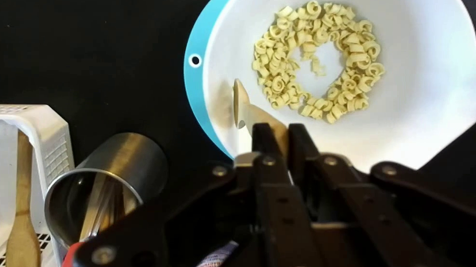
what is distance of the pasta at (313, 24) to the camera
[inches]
19.8
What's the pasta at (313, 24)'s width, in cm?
18.2
